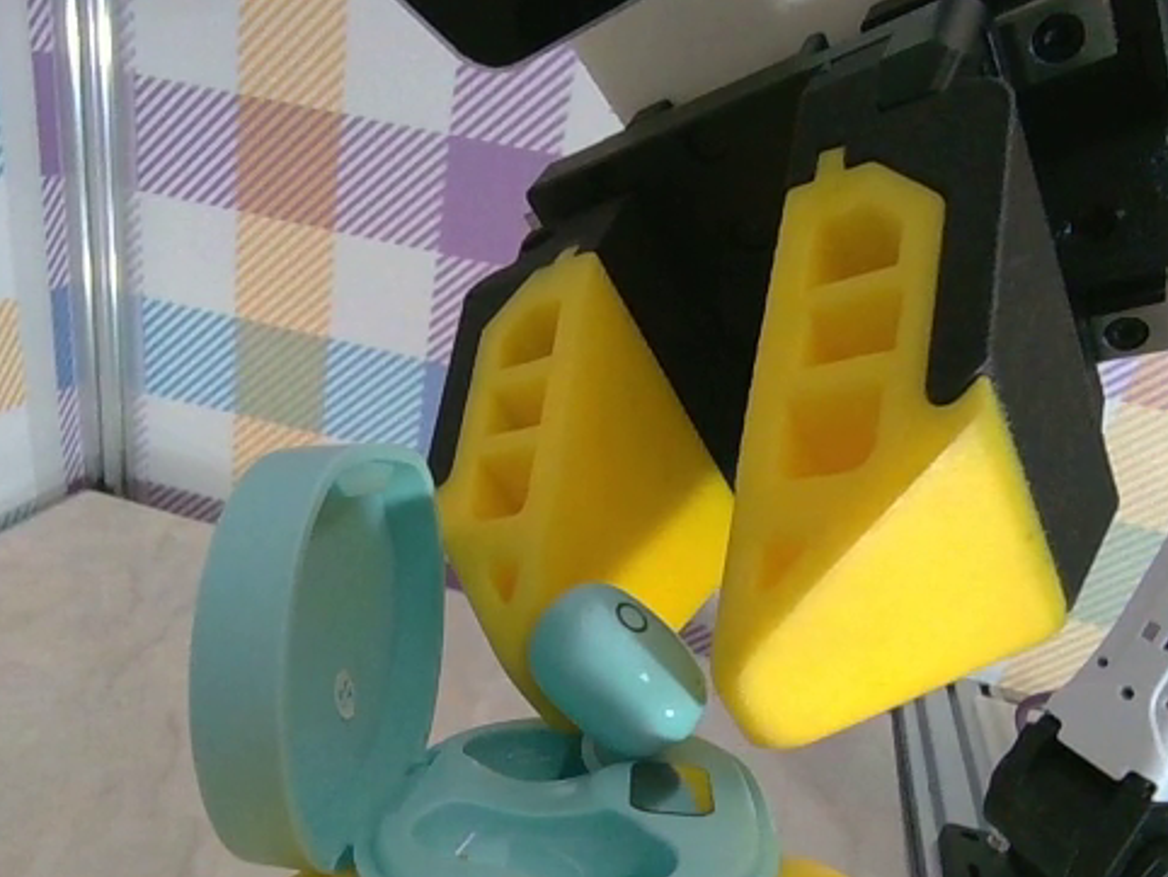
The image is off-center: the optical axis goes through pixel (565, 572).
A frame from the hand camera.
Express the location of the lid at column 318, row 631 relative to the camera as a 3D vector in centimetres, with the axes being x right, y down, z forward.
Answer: [-2.2, 0.5, 8.4]
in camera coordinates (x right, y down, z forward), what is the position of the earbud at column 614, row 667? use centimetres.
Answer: [0.5, 1.0, 10.1]
